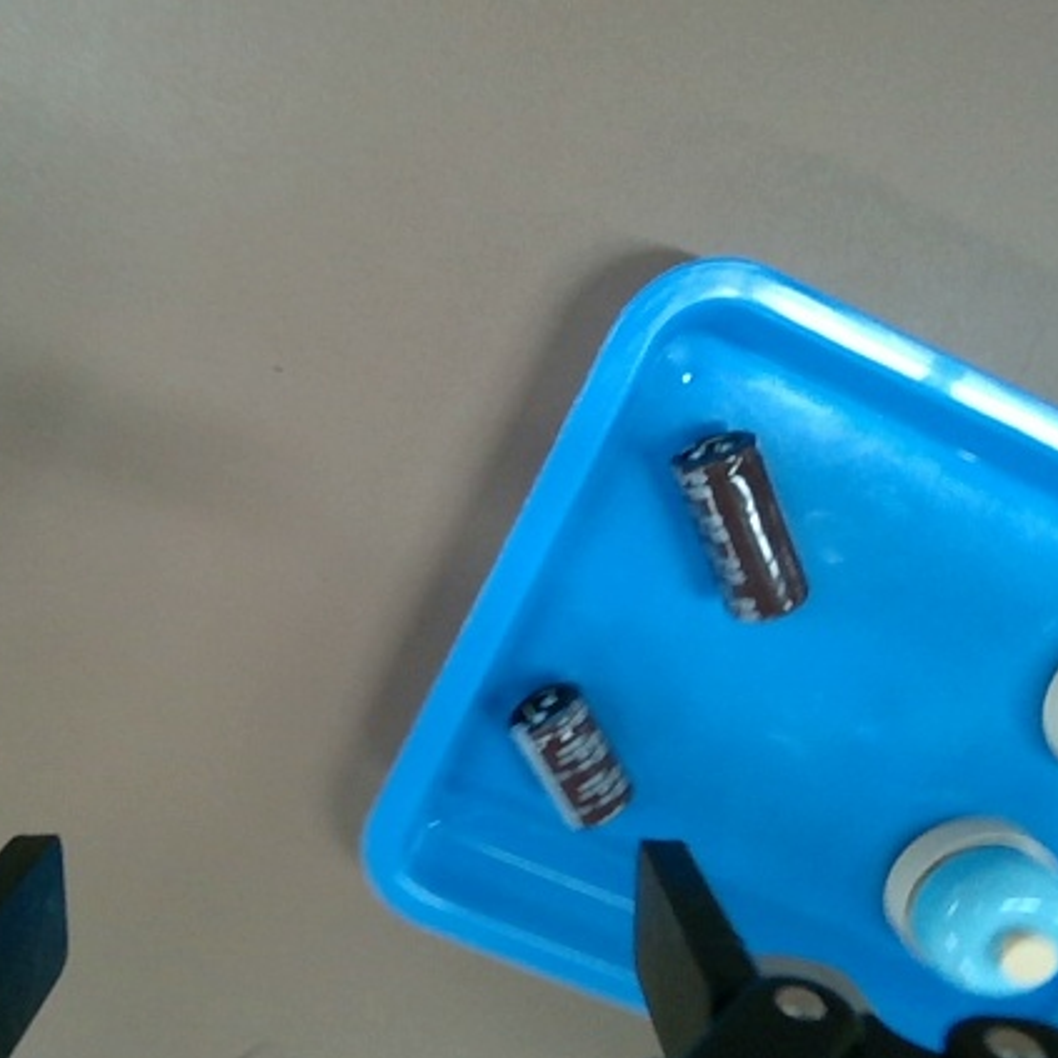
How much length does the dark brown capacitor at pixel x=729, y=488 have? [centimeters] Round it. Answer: 6
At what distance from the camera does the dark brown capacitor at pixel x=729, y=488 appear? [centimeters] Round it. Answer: 32
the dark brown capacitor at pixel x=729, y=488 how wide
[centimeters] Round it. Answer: 3
